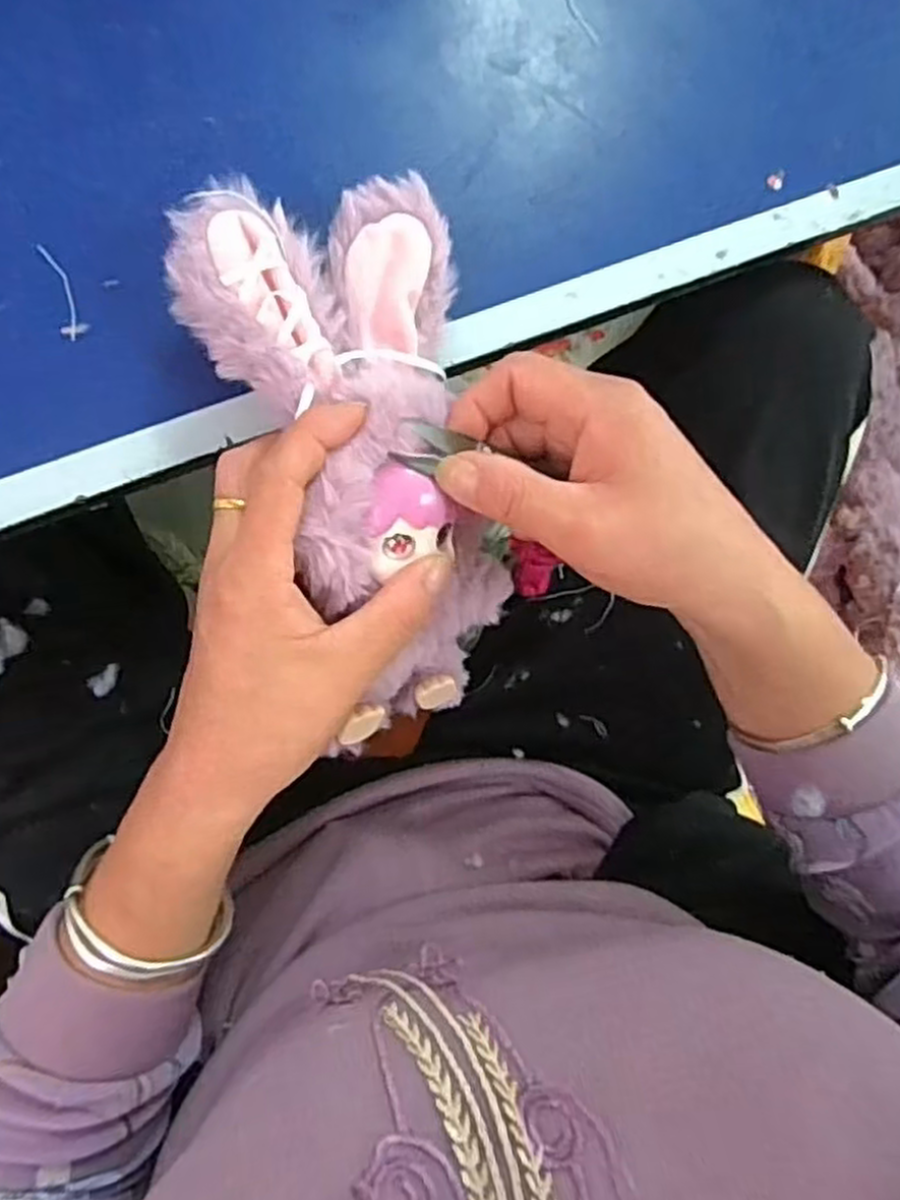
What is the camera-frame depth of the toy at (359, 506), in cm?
31.6
